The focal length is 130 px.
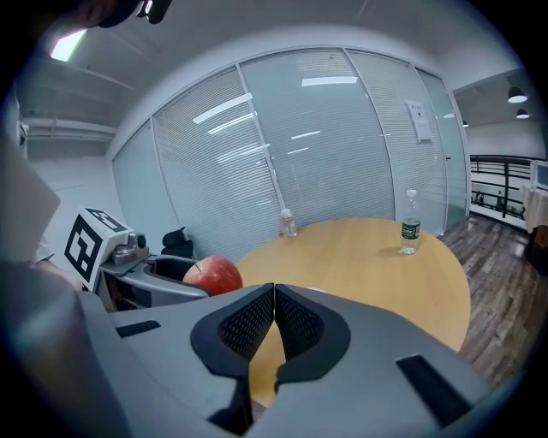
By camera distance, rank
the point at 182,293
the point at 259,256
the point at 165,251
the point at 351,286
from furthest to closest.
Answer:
1. the point at 165,251
2. the point at 259,256
3. the point at 351,286
4. the point at 182,293

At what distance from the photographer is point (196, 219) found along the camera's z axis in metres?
1.106

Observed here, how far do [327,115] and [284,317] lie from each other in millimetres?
1256

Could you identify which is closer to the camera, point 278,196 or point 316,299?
point 316,299

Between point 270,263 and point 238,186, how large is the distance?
68.7 cm

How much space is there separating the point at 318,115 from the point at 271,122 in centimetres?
37.6

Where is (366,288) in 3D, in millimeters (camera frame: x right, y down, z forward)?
(261, 200, 302)

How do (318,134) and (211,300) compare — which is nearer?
(211,300)

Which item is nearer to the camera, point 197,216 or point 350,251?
point 350,251

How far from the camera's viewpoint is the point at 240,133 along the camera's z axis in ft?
2.980

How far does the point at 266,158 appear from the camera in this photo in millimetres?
953

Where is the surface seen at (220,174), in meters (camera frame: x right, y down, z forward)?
(-0.456, -0.377, 0.997)

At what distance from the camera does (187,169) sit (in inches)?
39.20

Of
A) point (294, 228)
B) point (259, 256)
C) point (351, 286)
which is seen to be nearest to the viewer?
point (351, 286)

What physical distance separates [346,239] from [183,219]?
1.357 metres

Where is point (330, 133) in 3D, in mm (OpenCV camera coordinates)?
(435, -688, 874)

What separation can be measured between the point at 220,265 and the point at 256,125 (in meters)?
1.096

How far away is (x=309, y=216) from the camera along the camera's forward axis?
3.425 ft

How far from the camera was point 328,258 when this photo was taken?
503mm

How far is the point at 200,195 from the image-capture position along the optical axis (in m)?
1.048

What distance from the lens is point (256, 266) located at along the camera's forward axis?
612 millimetres

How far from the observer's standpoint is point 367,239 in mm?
529
